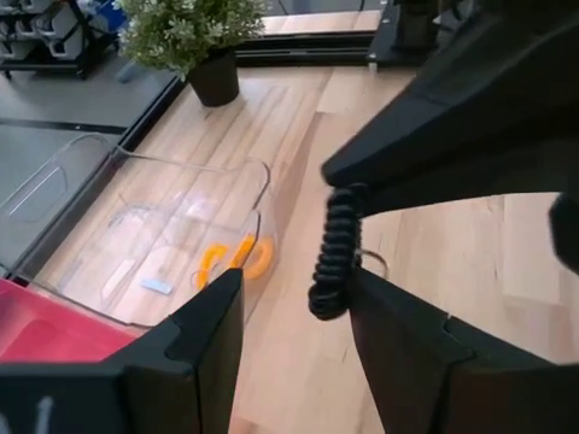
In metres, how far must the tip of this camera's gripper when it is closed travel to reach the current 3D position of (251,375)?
0.245

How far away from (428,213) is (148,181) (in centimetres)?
35.0

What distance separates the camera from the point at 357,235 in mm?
106

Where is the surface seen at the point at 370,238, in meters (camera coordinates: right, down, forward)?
(0.081, 0.021, 0.401)

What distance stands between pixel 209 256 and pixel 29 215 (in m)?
0.202

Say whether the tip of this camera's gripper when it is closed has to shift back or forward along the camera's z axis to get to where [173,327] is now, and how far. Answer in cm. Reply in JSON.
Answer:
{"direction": "back", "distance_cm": 3.9}

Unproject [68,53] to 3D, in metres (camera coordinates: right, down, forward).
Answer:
(-1.804, -1.332, 3.048)

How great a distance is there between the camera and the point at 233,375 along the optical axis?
0.287 feet

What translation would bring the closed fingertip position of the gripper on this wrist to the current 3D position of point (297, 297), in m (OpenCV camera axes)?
(0.004, 0.055, 0.257)

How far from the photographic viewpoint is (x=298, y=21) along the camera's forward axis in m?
0.741

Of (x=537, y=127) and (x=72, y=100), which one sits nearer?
(x=537, y=127)

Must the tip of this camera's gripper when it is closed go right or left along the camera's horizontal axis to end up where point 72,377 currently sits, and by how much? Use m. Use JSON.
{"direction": "left", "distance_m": 0.022}

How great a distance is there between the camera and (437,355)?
6.3 cm

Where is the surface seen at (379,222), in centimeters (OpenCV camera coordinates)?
(9.2, 0.6, 41.4)

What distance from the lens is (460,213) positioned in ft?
1.324

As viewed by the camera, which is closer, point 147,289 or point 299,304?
point 299,304

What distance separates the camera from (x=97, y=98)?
2932 mm

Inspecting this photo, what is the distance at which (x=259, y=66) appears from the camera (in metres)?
0.674

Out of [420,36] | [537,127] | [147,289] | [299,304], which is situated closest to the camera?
[537,127]

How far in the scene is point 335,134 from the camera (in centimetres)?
51.8

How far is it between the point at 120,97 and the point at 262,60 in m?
2.608

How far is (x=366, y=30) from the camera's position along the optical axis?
0.655m

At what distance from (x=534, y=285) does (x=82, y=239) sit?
18.77 inches

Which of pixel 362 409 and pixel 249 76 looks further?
pixel 249 76

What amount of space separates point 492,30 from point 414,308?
80 mm

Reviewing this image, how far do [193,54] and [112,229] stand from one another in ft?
0.838

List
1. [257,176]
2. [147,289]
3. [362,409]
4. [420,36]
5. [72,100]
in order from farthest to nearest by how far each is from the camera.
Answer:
[72,100] > [420,36] > [257,176] > [147,289] > [362,409]
